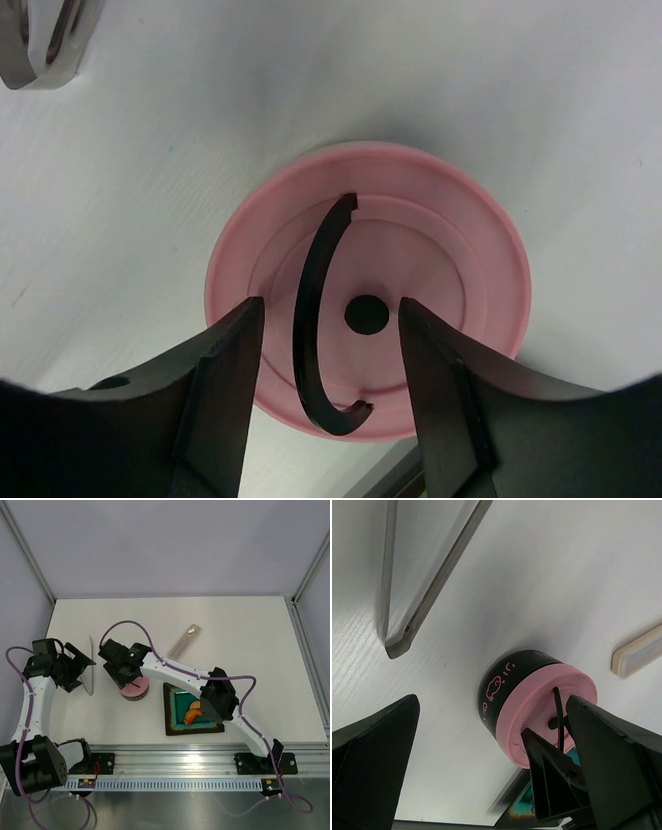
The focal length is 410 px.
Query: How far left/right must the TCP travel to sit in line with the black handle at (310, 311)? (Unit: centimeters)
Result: Left: 0.6cm
